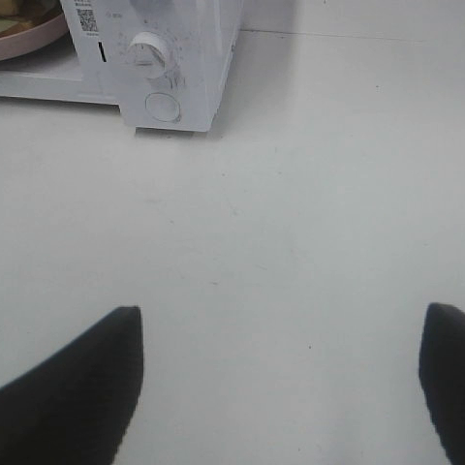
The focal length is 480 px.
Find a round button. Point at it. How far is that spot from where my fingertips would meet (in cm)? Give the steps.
Where the fingertips would meet: at (283, 339), depth ≈ 12.0 cm
Round button: at (163, 107), depth ≈ 49.7 cm
Ahead = object depth - fingertip depth = 49.7 - 12.0 = 37.7 cm
Right of the fingertips ≈ -12.2 cm
Down from the fingertips ≈ -14.1 cm
Distance = √(ahead² + right² + down²) = √(37.7² + (-12.2)² + (-14.1)²) = 42.1 cm
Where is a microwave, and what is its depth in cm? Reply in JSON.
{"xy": [148, 57], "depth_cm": 43.8}
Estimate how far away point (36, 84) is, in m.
0.51
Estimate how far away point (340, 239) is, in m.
0.45
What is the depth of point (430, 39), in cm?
69.3
